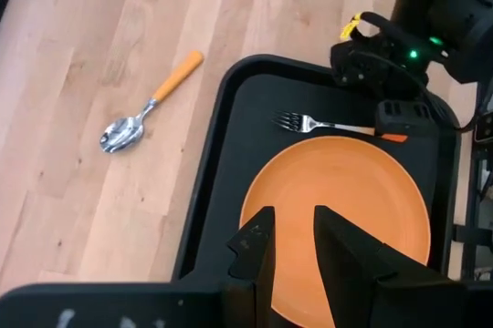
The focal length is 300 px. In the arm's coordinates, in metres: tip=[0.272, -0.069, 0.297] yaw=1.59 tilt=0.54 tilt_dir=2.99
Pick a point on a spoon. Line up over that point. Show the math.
Spoon: pixel (123, 132)
Spot straight below the gripper: (260, 220)
Gap right in the image ≈ -0.184 m
Gap up in the image ≈ 0.116 m
Image right, in the arm's axes = (cos(yaw), sin(yaw)) = (cos(1.59), sin(1.59)) = (-0.019, 1.000)
Image up, in the arm's axes = (-sin(yaw), cos(yaw)) = (-1.000, -0.019)
Move = gap right × image right + gap up × image up = -0.184 × (-0.019, 1.000) + 0.116 × (-1.000, -0.019) = (-0.113, -0.186) m
Goal = tip + move = (0.272, -0.069) + (-0.113, -0.186) = (0.159, -0.255) m
Length of the move = √((-0.113)² + (-0.186)²) = 0.218 m
Lined up before the move (within 0.02 m)? 0.218 ≥ 0.02, so no
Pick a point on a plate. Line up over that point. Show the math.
Plate: pixel (335, 172)
Spot straight below the gripper: (260, 220)
Gap right in the image ≈ 0.104 m
Gap up in the image ≈ 0.065 m
Image right, in the arm's axes = (cos(yaw), sin(yaw)) = (cos(1.59), sin(1.59)) = (-0.019, 1.000)
Image up, in the arm's axes = (-sin(yaw), cos(yaw)) = (-1.000, -0.019)
Move = gap right × image right + gap up × image up = 0.104 × (-0.019, 1.000) + 0.065 × (-1.000, -0.019) = (-0.067, 0.103) m
Goal = tip + move = (0.272, -0.069) + (-0.067, 0.103) = (0.205, 0.034) m
Length of the move = √((-0.067)² + 0.103²) = 0.123 m
Lined up before the move (within 0.02 m)? 0.123 ≥ 0.02, so no
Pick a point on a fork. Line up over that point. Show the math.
Fork: pixel (294, 122)
Spot straight below the gripper: (260, 220)
Gap right in the image ≈ 0.049 m
Gap up in the image ≈ 0.139 m
Image right, in the arm's axes = (cos(yaw), sin(yaw)) = (cos(1.59), sin(1.59)) = (-0.019, 1.000)
Image up, in the arm's axes = (-sin(yaw), cos(yaw)) = (-1.000, -0.019)
Move = gap right × image right + gap up × image up = 0.049 × (-0.019, 1.000) + 0.139 × (-1.000, -0.019) = (-0.140, 0.046) m
Goal = tip + move = (0.272, -0.069) + (-0.140, 0.046) = (0.132, -0.023) m
Length of the move = √((-0.140)² + 0.046²) = 0.147 m
Lined up before the move (within 0.02 m)? 0.147 ≥ 0.02, so no
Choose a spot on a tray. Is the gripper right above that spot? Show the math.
Tray: pixel (272, 83)
Spot straight below the gripper: (260, 220)
Gap right in the image ≈ 0.017 m
Gap up in the image ≈ 0.199 m
Image right, in the arm's axes = (cos(yaw), sin(yaw)) = (cos(1.59), sin(1.59)) = (-0.019, 1.000)
Image up, in the arm's axes = (-sin(yaw), cos(yaw)) = (-1.000, -0.019)
Move = gap right × image right + gap up × image up = 0.017 × (-0.019, 1.000) + 0.199 × (-1.000, -0.019) = (-0.199, 0.013) m
Goal = tip + move = (0.272, -0.069) + (-0.199, 0.013) = (0.073, -0.056) m
Length of the move = √((-0.199)² + 0.013²) = 0.199 m
Lined up (within 0.02 m)? 0.199 ≥ 0.02, so no
